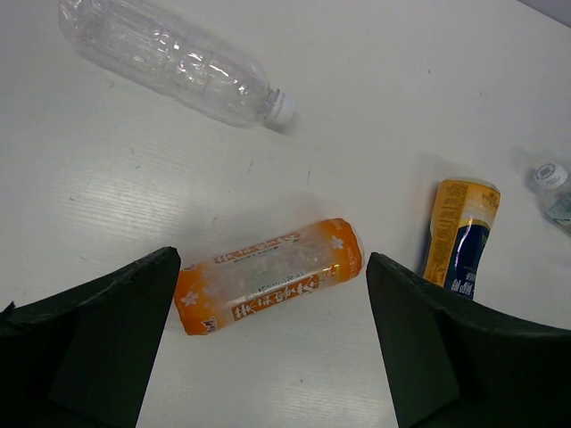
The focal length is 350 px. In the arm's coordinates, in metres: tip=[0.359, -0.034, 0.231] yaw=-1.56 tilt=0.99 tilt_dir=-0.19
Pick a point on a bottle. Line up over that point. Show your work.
Bottle: pixel (131, 37)
Where the gripper would land: (219, 248)
Offset right in the image ≈ -0.085 m
Offset up in the image ≈ 0.183 m
Image right, in the arm's axes = (cos(yaw), sin(yaw)) = (cos(-1.56), sin(-1.56)) = (0.011, -1.000)
Image up, in the arm's axes = (-sin(yaw), cos(yaw)) = (1.000, 0.011)
Move = offset right · image right + offset up · image up = -0.085 · (0.011, -1.000) + 0.183 · (1.000, 0.011) = (0.182, 0.087) m
Target = tip + move = (0.359, -0.034) + (0.182, 0.087) = (0.541, 0.053) m
Distance to move = √(0.182² + 0.087²) = 0.202 m
Lined up before moving (within 0.02 m)? 0.202 ≥ 0.02, so no
